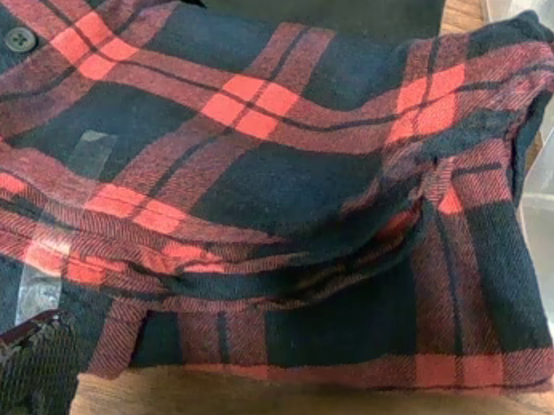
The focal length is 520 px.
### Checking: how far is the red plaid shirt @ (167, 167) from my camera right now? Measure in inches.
That's 7.3 inches.

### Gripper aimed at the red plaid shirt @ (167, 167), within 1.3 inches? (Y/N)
N

